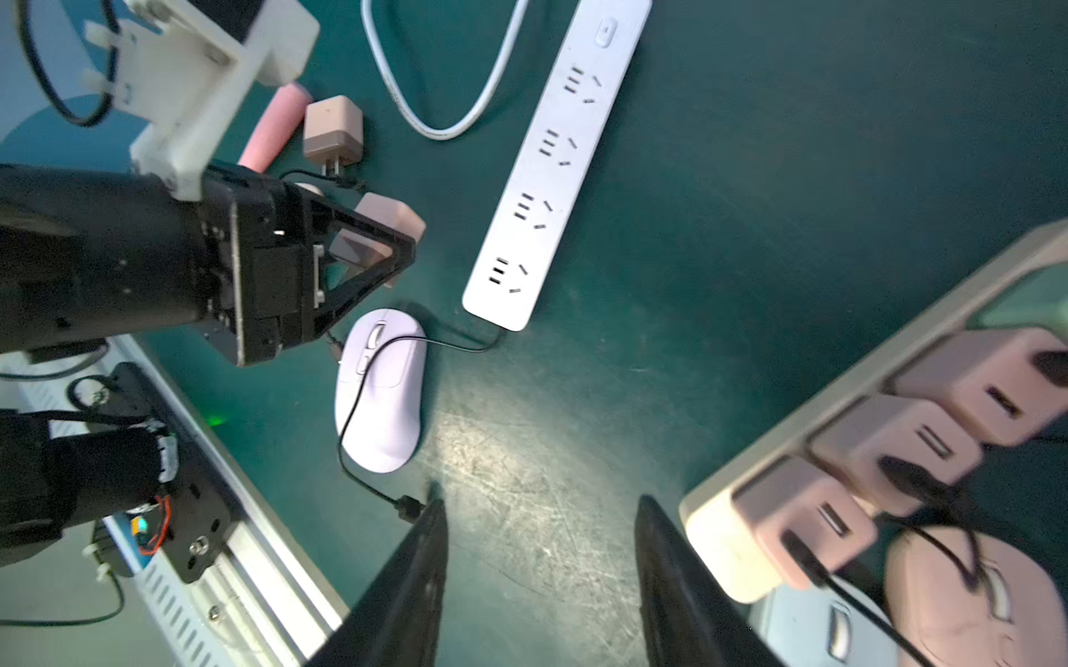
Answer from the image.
Could you tell me whether the lilac mouse near (378, 398) would fit into a gap 10 cm wide?
Answer: Yes.
Measure how far the counter near (752, 231) and the white power strip near (554, 156) are from each other.
Answer: 13.5 cm.
What is the distance between the camera and the counter near (752, 231)?
Answer: 23.7 cm.
